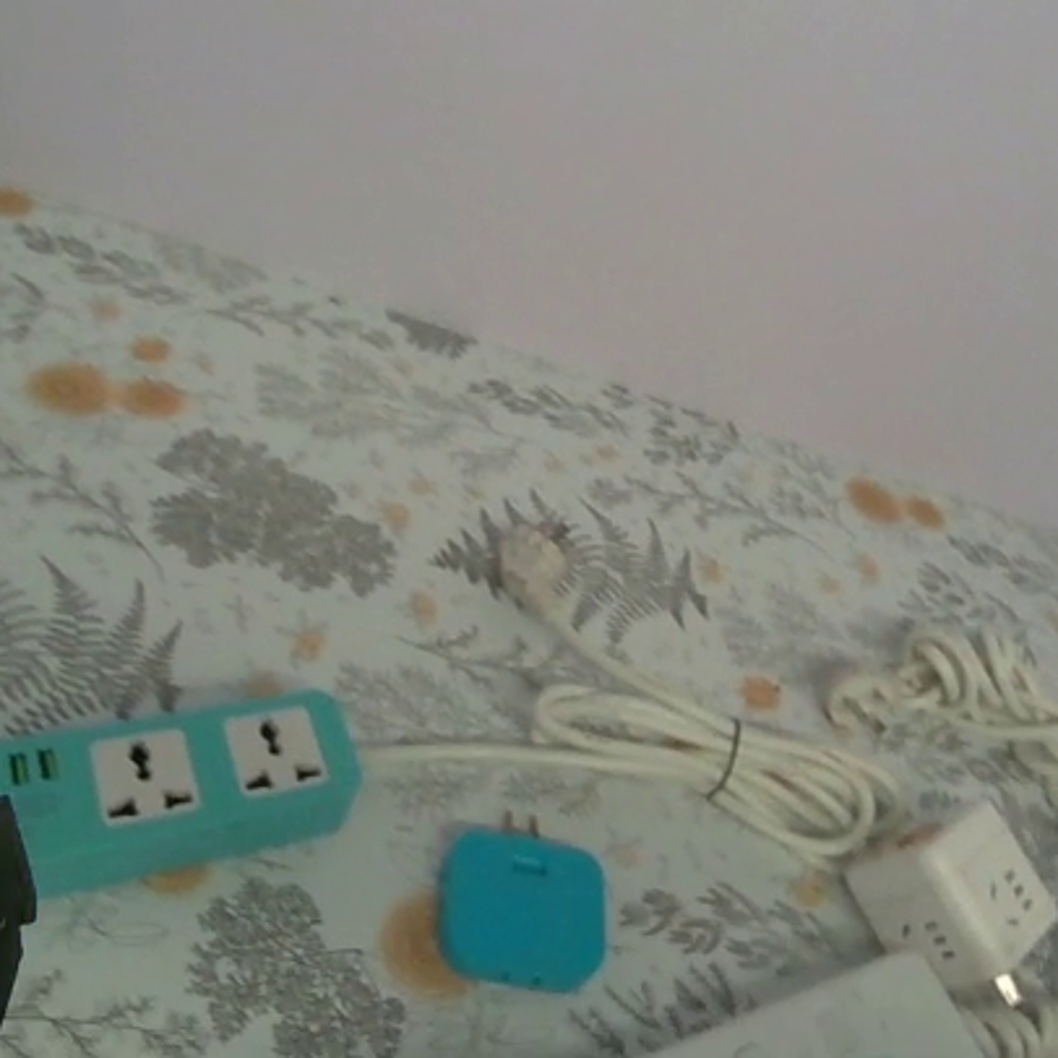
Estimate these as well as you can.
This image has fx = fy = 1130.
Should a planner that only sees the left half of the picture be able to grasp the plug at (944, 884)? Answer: no
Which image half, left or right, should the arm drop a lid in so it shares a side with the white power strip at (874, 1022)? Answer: right
